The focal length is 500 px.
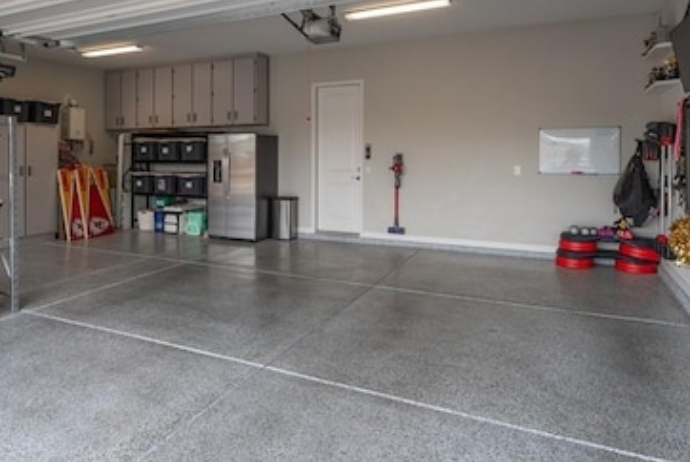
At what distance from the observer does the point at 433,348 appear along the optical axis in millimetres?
3531

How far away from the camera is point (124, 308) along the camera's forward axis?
13.2 feet

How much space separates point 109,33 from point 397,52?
13.5 feet

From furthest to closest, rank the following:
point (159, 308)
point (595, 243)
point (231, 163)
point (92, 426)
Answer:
point (231, 163), point (595, 243), point (159, 308), point (92, 426)

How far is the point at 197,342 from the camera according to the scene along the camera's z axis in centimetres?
338

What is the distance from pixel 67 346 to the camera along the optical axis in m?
3.18

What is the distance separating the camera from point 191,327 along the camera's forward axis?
12.0 ft

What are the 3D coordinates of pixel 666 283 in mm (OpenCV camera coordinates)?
(3036, 463, 5468)

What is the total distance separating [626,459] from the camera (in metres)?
2.40

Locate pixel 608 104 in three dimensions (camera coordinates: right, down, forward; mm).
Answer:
(3004, -1525, 6262)

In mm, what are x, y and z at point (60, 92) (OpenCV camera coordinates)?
(-4811, -2320, 7528)

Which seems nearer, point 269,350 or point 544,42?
point 269,350

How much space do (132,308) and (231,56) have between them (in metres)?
4.79

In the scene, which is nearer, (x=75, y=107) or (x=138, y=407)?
(x=138, y=407)

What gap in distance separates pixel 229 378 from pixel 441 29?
17.2 ft

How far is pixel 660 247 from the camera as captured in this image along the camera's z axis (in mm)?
5605

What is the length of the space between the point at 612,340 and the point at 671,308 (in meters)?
1.20

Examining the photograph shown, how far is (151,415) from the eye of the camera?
242 cm

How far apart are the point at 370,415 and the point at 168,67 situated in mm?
7082

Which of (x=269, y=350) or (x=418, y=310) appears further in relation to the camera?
(x=418, y=310)

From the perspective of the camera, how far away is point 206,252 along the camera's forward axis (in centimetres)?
655

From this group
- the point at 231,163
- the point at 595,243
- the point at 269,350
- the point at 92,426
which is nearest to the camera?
the point at 92,426

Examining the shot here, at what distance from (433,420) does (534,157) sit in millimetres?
4802
